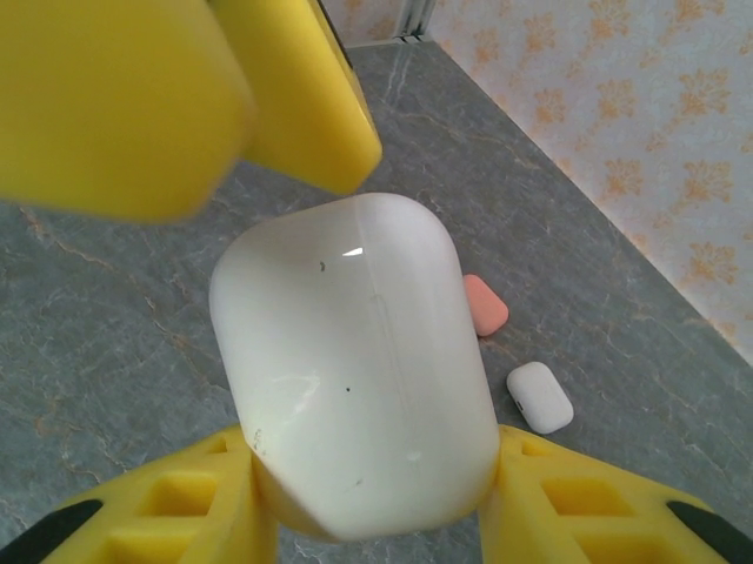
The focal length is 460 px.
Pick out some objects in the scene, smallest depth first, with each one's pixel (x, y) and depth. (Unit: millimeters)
- white earbud case: [541, 400]; 389 mm
- pink eraser: [488, 313]; 427 mm

